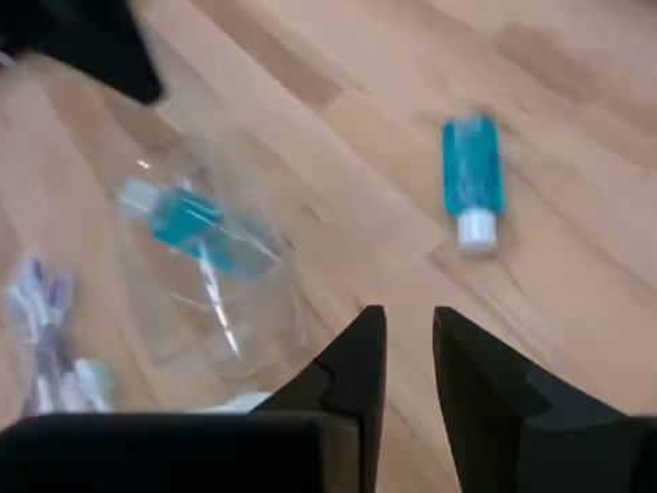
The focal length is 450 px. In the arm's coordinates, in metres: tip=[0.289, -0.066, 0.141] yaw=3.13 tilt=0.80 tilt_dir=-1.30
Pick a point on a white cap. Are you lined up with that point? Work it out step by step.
White cap: at (478, 237)
Spot straight below the gripper: (464, 386)
Offset right in the picture ~ 0.016 m
Offset up in the picture ~ 0.081 m
Picture right, in the arm's axes = (cos(yaw), sin(yaw)) = (cos(3.13), sin(3.13)) = (-1.000, 0.012)
Picture up, in the arm's axes = (-sin(yaw), cos(yaw)) = (-0.012, -1.000)
Move = offset right * picture right + offset up * picture up = 0.016 * (-1.000, 0.012) + 0.081 * (-0.012, -1.000) = (-0.017, -0.081) m
Goal = tip + move = (0.289, -0.066) + (-0.017, -0.081) = (0.272, -0.147) m
Length of the move = sqrt((-0.017)**2 + (-0.081)**2) = 0.083 m
Lined up (within 0.02 m)? 0.083 >= 0.02, so no
